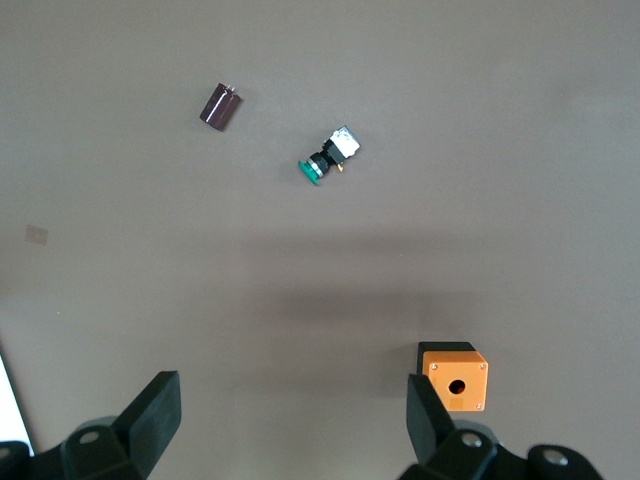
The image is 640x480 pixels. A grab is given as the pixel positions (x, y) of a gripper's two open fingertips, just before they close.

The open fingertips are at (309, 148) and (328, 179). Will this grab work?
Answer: Yes

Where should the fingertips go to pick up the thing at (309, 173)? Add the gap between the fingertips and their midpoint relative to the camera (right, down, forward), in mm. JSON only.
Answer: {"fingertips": [[316, 139], [345, 176]], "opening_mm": 61, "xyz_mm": [11, -110, 508]}

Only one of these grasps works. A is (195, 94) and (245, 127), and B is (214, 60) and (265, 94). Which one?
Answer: A

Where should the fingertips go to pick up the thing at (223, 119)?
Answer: [[205, 97], [238, 119]]

